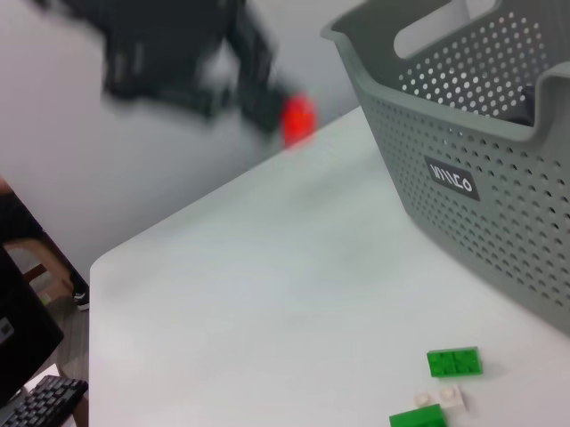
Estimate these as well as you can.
Horizontally in the image, the keyboard located at column 52, row 400 is, relative to the black label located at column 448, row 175, to the left.
If the keyboard located at column 52, row 400 were picked up and set down at the green block located at column 456, row 362, it would have traveled across the image to the right.
versus the keyboard located at column 52, row 400, the green block located at column 456, row 362 in camera depth: closer
the depth move for the keyboard located at column 52, row 400 to reach the black label, relative to the camera, is closer
